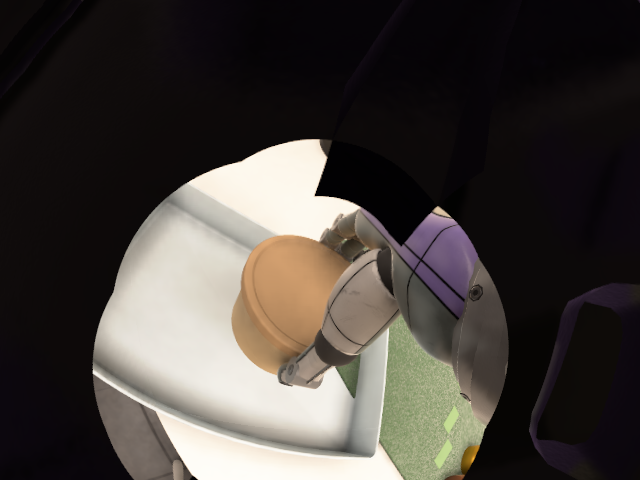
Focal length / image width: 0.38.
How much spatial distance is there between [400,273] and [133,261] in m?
0.296

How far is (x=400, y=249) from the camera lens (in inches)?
3.13

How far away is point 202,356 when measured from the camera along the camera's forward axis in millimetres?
224

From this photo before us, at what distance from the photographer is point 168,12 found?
0.018 m

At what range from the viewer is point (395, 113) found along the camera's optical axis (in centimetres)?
1.9

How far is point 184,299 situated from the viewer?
0.812ft

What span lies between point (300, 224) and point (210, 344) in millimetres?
253

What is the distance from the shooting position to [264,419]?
0.216 m

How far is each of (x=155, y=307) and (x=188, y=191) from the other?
0.150 meters

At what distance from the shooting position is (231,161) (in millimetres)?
18

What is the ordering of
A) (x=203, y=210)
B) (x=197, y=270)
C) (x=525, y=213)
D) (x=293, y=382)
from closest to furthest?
(x=525, y=213)
(x=293, y=382)
(x=197, y=270)
(x=203, y=210)

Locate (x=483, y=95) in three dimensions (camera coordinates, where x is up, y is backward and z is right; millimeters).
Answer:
(14, -17, 16)

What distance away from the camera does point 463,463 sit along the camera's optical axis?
0.905ft

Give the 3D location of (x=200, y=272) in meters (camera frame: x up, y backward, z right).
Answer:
(-0.041, -0.277, -0.150)

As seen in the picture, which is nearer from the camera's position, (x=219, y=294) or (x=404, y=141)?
(x=404, y=141)

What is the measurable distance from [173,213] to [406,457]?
1.674ft

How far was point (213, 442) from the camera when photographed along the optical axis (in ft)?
0.573

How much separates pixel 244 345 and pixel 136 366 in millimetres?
146

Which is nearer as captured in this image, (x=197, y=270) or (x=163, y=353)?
(x=163, y=353)

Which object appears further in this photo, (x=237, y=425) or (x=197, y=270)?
(x=197, y=270)

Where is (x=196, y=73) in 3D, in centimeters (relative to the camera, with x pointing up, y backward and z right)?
(1.7, -1.9, -1.3)

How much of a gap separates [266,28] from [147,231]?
0.326m

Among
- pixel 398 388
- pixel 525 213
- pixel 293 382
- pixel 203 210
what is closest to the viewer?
pixel 525 213
